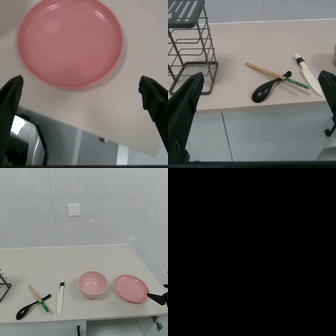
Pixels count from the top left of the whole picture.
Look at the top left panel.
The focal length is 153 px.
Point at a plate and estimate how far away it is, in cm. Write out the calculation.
Position in the image: (70, 44)
Edges: (17, 44), (123, 44)
Span in the image = 123 - 17 = 106 px
Physical span ≈ 16.6 cm
Distance from the camera = focal length · physical span / span in the image = 153 · 16.6 / 106 = 24.0 cm
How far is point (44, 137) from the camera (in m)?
0.941
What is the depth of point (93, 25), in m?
0.257
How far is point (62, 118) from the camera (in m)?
0.227
